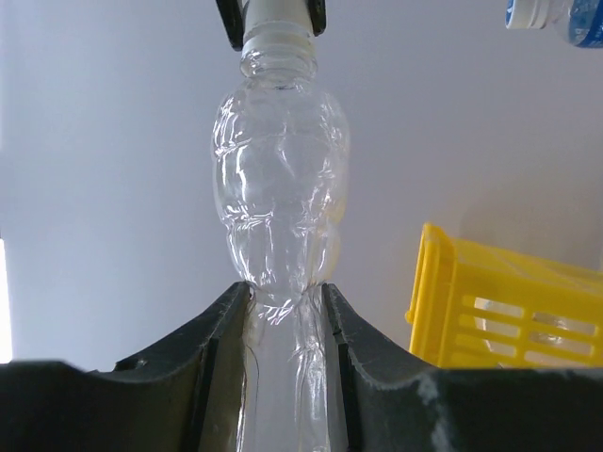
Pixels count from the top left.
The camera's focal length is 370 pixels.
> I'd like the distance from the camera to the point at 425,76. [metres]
0.565 metres
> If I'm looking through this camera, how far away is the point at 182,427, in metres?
0.060 metres
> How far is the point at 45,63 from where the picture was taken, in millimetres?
566 millimetres
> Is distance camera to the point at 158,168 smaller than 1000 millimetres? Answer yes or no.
yes
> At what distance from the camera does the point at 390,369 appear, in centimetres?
6.7 centimetres
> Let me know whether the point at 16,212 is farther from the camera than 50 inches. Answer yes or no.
no
